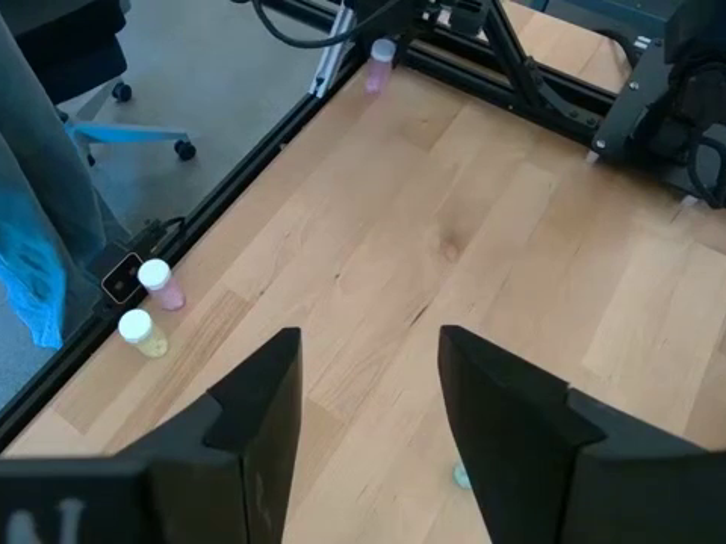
Question: What's the camera's distance to the spot at pixel (186, 170)? Answer in a sentence.
Answer: That's 156.2 centimetres.

Question: How far is the spot at pixel (111, 336) from me, looking through this camera? Tell me briefly.
Answer: Approximately 45.4 centimetres.

Question: quick check: the spot at pixel (696, 269) or the spot at pixel (331, 65) closer to cam? Tell me briefly.
Answer: The spot at pixel (696, 269), it seems.

Question: Between the spot at pixel (319, 105) and the spot at pixel (173, 121), which is at greater depth? Answer in a sentence.
Answer: The spot at pixel (173, 121) lies farther out.

Question: Give the depth of the spot at pixel (682, 188) relative to the camera. Tell me briefly.
Answer: Depth: 52.3 centimetres.

